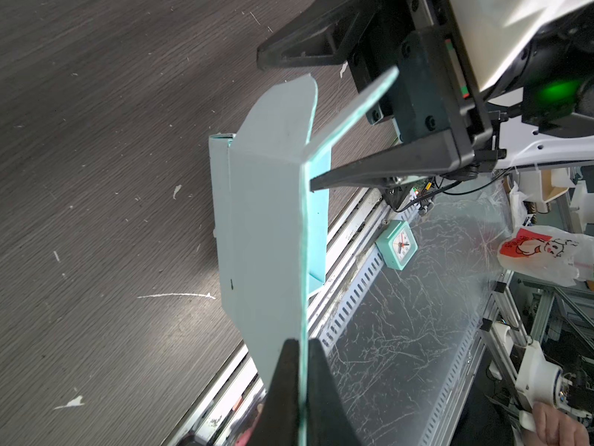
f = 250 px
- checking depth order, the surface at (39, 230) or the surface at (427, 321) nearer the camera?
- the surface at (39, 230)
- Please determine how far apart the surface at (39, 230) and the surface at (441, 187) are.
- 60.9 centimeters
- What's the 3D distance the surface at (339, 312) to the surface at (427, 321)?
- 24.2 centimeters
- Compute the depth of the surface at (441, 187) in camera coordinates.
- 51.6 centimeters
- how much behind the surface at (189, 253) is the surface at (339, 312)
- 11.4 centimeters
